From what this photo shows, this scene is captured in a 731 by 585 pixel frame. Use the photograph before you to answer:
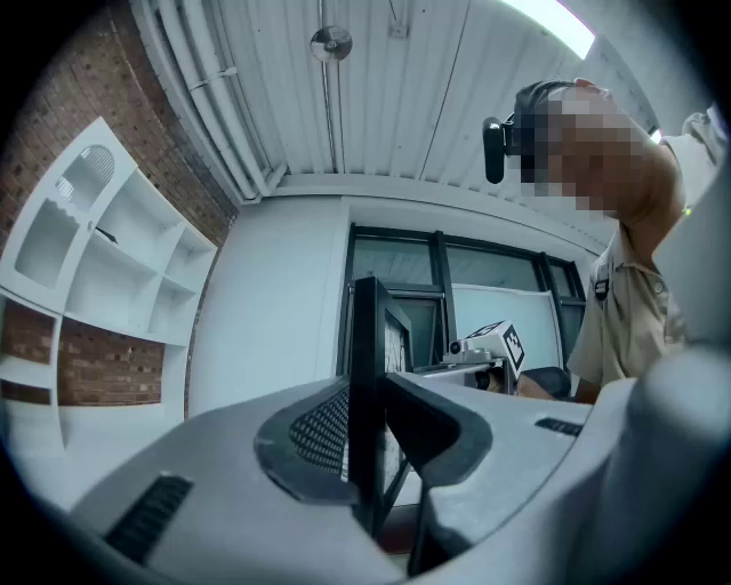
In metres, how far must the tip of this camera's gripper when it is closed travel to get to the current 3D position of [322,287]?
1.178

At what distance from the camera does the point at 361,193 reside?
4.889ft

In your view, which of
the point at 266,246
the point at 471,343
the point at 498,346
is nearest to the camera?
the point at 498,346

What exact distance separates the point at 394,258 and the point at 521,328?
1.609m

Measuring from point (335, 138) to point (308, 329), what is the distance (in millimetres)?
1561

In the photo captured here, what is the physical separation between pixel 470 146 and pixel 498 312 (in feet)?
5.245

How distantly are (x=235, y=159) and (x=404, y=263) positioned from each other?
1789 mm

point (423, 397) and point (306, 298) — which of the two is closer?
point (423, 397)

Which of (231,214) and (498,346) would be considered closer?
(498,346)

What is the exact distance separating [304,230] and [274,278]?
1.623 ft

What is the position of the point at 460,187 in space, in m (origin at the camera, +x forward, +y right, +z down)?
(1.510, 0.980, -1.074)

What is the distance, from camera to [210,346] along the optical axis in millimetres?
1026

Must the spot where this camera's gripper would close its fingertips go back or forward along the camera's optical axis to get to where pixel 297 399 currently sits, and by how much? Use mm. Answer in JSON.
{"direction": "back", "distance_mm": 39}

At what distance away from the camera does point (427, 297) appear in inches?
59.73

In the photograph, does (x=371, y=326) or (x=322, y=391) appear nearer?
(x=322, y=391)

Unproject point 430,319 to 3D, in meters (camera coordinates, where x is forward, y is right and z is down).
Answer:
(1.605, 0.615, 0.277)

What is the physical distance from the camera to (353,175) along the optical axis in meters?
1.502

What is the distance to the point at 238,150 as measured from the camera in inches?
32.73

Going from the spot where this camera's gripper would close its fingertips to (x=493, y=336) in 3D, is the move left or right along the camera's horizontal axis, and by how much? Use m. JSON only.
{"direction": "right", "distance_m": 0.168}

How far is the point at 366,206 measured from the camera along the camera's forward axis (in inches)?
60.46

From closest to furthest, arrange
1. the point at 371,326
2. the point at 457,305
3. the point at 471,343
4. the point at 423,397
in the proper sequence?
the point at 423,397 < the point at 371,326 < the point at 471,343 < the point at 457,305

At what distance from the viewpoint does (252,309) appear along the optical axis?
1153 mm

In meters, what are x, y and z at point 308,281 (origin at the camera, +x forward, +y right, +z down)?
(1.251, -0.431, -0.069)

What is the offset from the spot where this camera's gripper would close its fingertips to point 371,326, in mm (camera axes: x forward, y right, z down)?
(-3, -5, -31)

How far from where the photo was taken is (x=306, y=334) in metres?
1.118

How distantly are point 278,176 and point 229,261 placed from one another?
2.950ft

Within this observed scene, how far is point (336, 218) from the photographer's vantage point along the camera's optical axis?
1469mm
